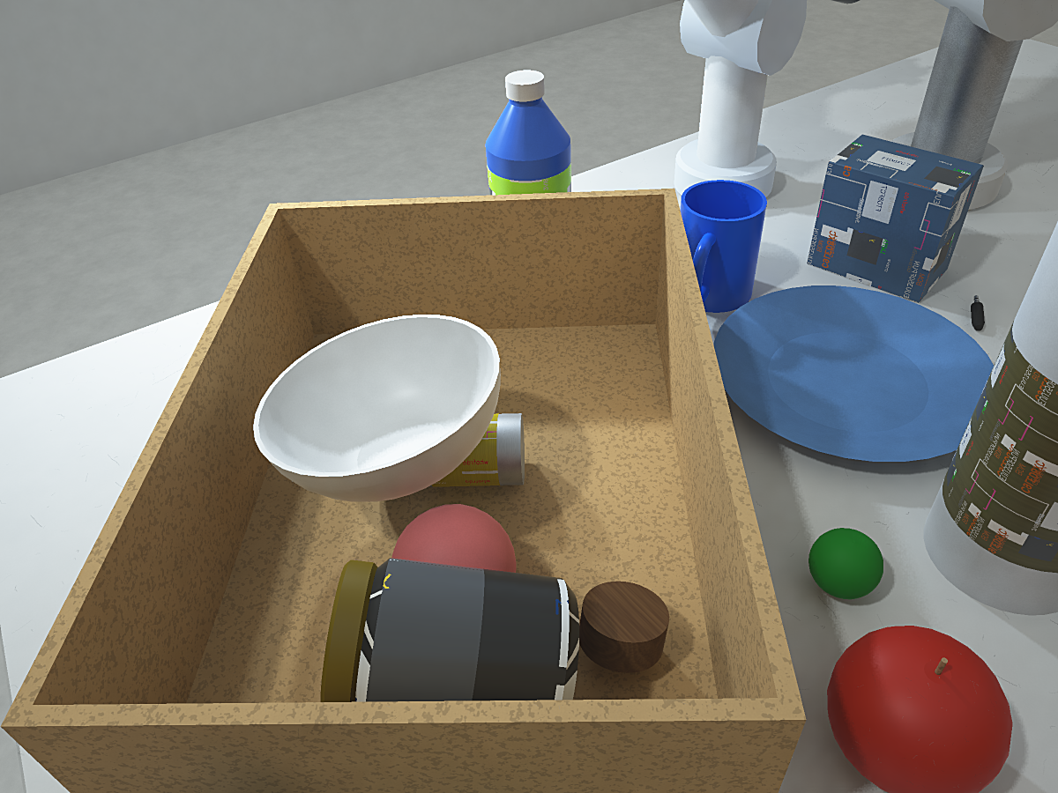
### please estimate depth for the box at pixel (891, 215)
0.641 metres.

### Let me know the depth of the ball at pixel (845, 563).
0.440 metres.

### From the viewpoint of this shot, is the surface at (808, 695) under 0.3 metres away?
No.

